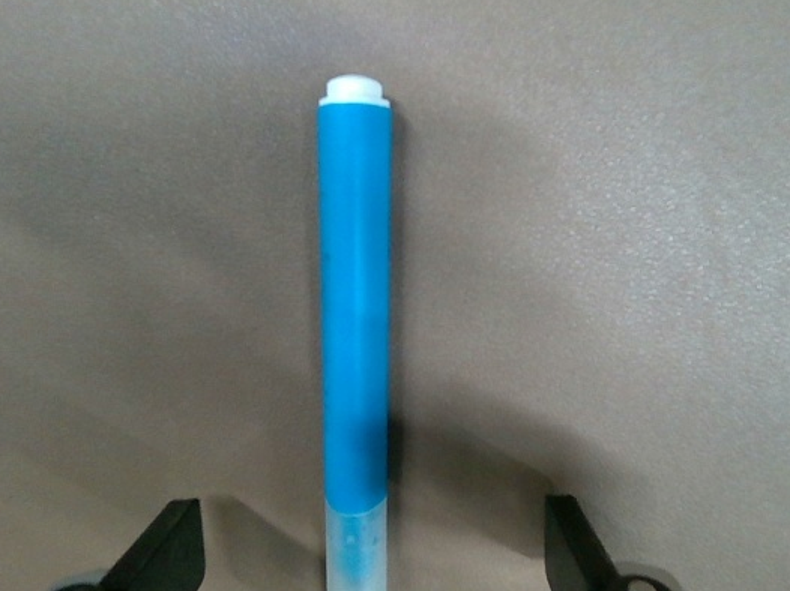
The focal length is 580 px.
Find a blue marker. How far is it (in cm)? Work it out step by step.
Pixel: (353, 110)
Endpoints: (323, 357), (388, 357)
Size in the image = 388 - 323 = 65 px
True size: about 1.4 cm
Depth = focal length * true size / size in the image = 580 * 1.4 / 65 = 12.5 cm
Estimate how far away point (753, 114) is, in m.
0.12
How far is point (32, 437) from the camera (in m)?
0.15
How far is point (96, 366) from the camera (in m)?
0.15
